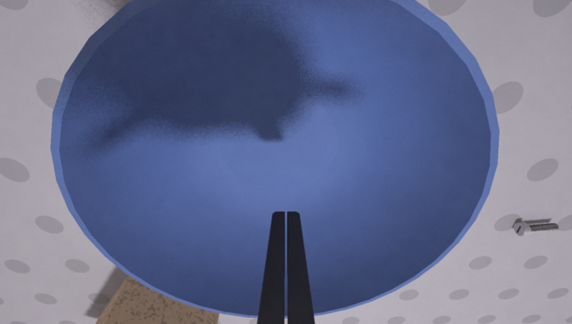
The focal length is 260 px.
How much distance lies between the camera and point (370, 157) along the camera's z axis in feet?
0.549

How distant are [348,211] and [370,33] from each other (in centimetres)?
11.8

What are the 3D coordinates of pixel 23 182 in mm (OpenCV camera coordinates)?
(-187, 14, 186)

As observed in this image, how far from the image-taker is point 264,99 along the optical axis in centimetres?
15.3

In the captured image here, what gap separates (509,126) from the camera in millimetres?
172

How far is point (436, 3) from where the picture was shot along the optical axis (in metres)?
0.132

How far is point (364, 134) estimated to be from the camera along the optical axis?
0.530 feet

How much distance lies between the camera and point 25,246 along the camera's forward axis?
224 mm

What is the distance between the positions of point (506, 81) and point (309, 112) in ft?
0.380

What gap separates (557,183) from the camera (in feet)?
0.653

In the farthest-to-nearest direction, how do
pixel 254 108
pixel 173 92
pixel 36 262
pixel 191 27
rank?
pixel 36 262
pixel 254 108
pixel 173 92
pixel 191 27

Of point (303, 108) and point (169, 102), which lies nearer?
point (169, 102)

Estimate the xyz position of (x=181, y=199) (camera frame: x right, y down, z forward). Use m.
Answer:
(-0.067, 0.024, 0.170)

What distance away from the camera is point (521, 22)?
0.138 metres

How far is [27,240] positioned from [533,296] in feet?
1.614

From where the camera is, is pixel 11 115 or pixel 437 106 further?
pixel 11 115

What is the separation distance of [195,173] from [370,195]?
11.6 cm

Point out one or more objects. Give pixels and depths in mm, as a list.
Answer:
- bowl (272,135): 166 mm
- bolt (527,229): 212 mm
